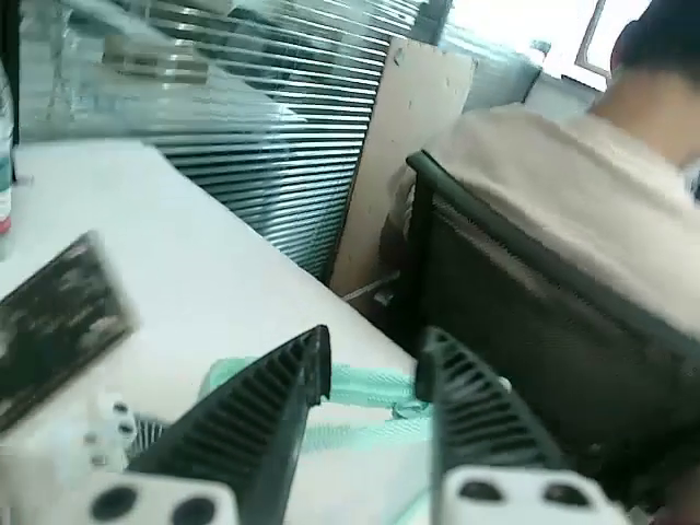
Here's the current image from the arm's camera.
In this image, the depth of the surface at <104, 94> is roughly 69.0 centimeters.
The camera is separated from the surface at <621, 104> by 53.9 centimeters.
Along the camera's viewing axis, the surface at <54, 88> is 63.3 centimeters out.
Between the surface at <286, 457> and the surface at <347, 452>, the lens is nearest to the surface at <286, 457>.
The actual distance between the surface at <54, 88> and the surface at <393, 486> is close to 62.8 centimeters.
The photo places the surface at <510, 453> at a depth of 8.6 centimeters.
